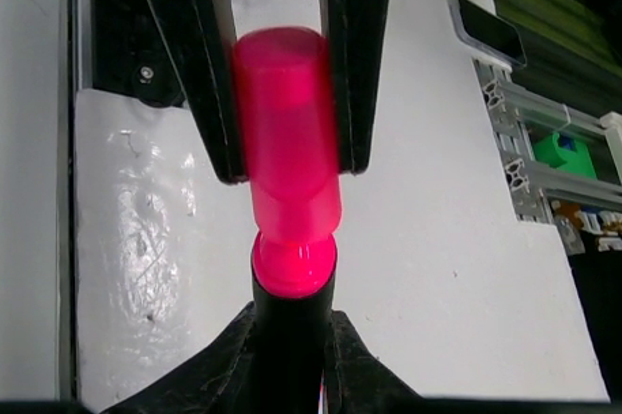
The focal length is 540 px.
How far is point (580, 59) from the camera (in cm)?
324.9
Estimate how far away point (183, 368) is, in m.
0.097
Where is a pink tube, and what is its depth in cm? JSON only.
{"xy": [279, 63], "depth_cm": 7.6}
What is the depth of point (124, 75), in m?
0.401
